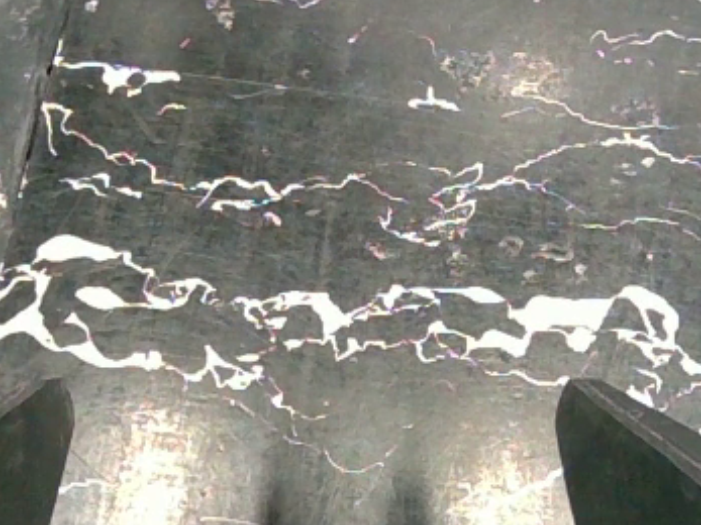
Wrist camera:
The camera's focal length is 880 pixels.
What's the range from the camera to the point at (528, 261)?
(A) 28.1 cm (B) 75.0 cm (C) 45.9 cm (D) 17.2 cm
(A)
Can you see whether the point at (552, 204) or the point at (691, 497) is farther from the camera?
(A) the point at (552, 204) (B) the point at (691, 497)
(A)
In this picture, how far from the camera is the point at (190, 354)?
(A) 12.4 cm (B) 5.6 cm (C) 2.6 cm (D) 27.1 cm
(D)
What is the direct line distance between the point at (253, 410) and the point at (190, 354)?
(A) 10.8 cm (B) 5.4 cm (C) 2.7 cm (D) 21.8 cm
(C)
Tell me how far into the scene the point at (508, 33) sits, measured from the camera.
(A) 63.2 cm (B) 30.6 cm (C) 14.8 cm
(B)
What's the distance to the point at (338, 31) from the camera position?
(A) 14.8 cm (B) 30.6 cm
(B)
